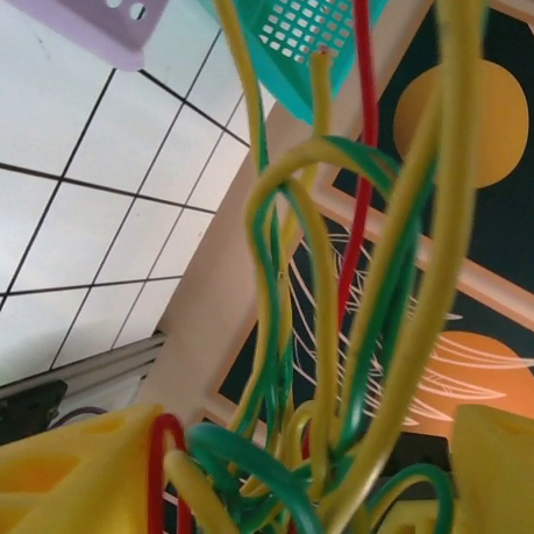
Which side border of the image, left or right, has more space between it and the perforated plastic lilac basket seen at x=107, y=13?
right
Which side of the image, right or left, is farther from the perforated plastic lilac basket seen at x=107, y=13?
right
